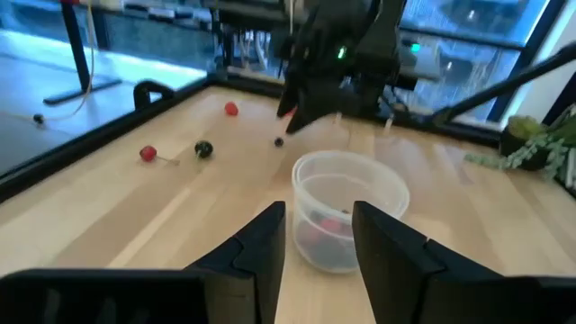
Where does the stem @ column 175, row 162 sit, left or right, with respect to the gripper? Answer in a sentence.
It's left for the stem @ column 175, row 162.

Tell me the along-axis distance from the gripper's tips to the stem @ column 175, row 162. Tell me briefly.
About 27.8 centimeters, forward only.

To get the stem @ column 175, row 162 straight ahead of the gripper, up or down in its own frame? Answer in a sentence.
It's down.

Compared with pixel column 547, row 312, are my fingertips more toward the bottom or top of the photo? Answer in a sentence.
The fingertips are nearer the top of the photo than pixel column 547, row 312.

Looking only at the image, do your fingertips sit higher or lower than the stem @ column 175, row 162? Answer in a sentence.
The fingertips are lower in the image.

